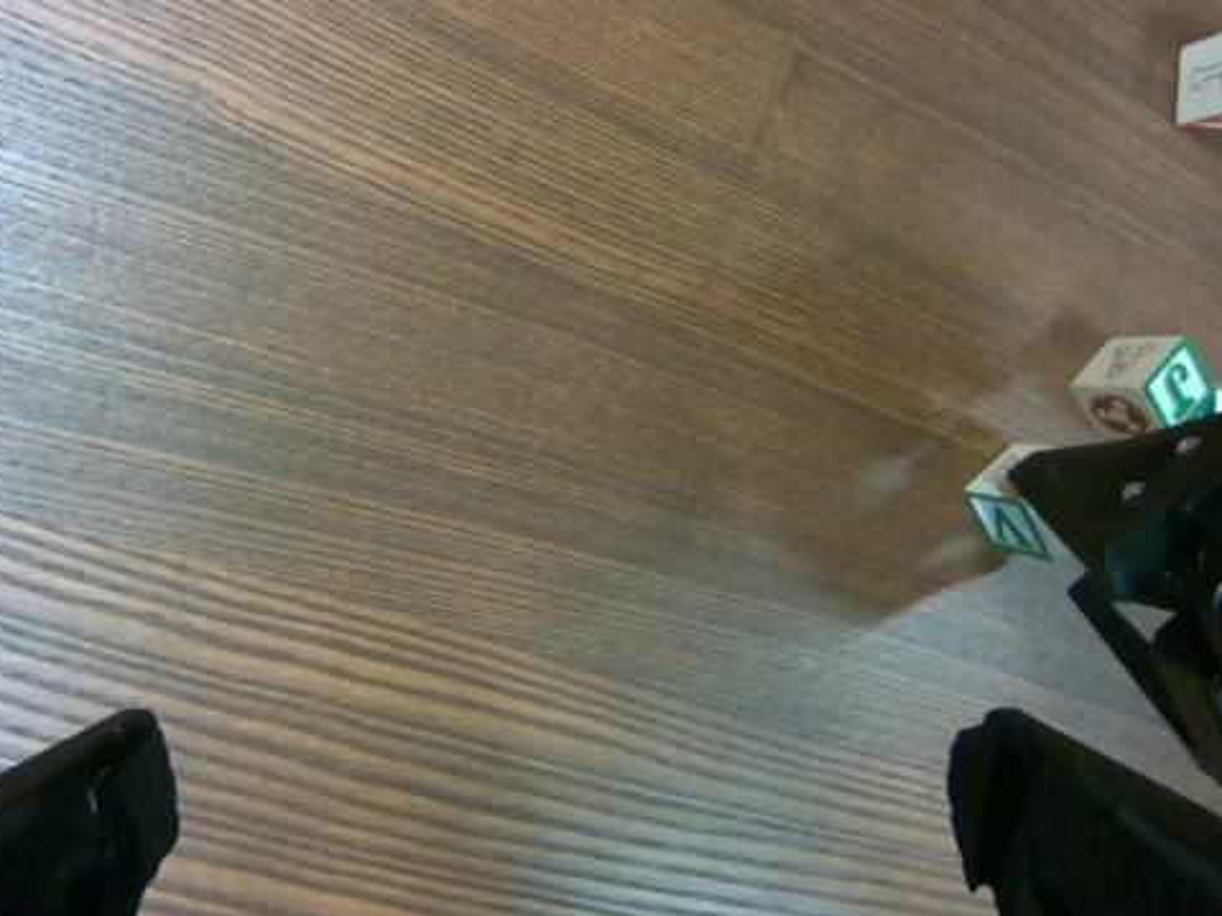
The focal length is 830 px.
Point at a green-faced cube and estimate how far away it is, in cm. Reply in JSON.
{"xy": [1019, 534], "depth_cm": 30.3}
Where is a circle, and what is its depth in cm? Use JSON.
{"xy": [1116, 409], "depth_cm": 31.8}
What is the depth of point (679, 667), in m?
0.288
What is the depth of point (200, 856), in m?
0.246
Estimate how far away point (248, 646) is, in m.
0.245
